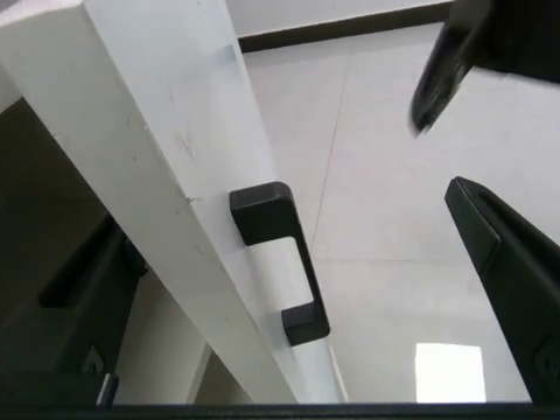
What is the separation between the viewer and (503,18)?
163mm

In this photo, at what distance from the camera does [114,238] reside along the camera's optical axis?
10.1 cm

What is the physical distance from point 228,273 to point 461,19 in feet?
0.498

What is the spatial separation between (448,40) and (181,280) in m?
0.153

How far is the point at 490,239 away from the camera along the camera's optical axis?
0.103 m

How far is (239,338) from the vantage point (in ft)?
0.345

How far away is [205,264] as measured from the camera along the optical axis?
85 millimetres

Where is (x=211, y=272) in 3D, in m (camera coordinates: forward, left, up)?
(0.087, 0.015, -0.014)

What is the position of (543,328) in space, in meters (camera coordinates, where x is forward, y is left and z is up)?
(0.083, -0.058, -0.026)

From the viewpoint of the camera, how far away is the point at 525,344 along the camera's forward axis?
0.090 metres

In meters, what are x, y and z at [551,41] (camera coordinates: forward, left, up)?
(0.162, -0.115, 0.071)

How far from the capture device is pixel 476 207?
0.112 metres

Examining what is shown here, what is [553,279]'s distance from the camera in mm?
86

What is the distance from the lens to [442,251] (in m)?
0.695
